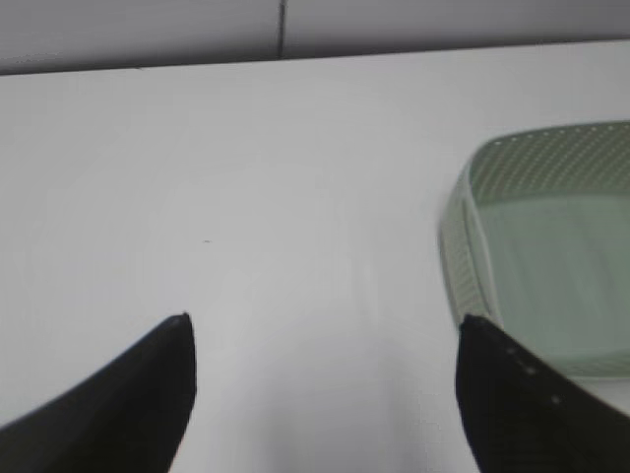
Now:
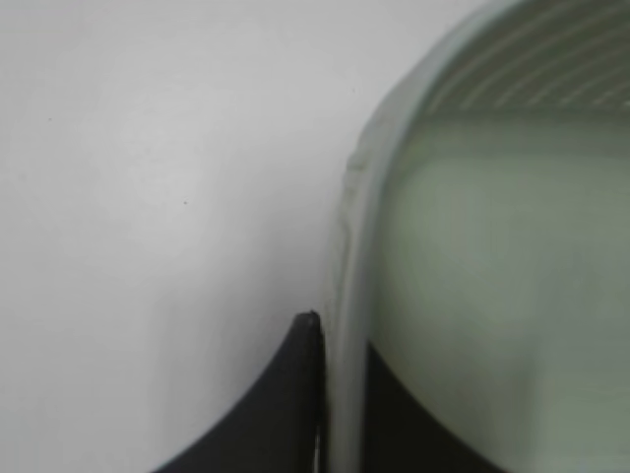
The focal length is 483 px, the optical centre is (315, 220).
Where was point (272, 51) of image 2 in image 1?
[411, 364]
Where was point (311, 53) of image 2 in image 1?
[438, 361]
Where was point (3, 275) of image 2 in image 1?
out of view
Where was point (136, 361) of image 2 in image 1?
out of view
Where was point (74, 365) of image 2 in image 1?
out of view
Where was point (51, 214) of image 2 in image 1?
out of view
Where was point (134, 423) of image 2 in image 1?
out of view
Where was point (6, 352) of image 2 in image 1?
out of view
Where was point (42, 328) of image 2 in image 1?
out of view
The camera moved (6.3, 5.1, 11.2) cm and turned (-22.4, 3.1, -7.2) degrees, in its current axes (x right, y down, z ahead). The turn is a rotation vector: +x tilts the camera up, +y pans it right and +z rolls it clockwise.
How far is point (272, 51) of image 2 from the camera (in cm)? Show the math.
Match in image 1: (411, 364)
Lens distortion: small
With the camera's turn undone = (411, 364) rotated by (22.4, -3.1, 7.2) degrees = (374, 180)
Disparity in y = 180 - 51 = 129 px
Pixels from centre = 180 - 220 = -40 px
Depth = (focal length * move down - pixels from centre * move ahead) / disparity = (483 * 5.1 - (-40) * 11.2) / 129 = (2463.3 - (-448)) / 129 = 2911.3 / 129 = 22.6 cm
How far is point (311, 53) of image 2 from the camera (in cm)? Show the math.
Match in image 1: (438, 361)
Lens distortion: small
With the camera's turn undone = (438, 361) rotated by (22.4, -3.1, 7.2) degrees = (400, 180)
Disparity in y = 180 - 53 = 127 px
Pixels from centre = 180 - 220 = -40 px
Depth = (focal length * move down - pixels from centre * move ahead) / disparity = (483 * 5.1 - (-40) * 11.2) / 127 = (2463.3 - (-448)) / 127 = 2911.3 / 127 = 22.9 cm
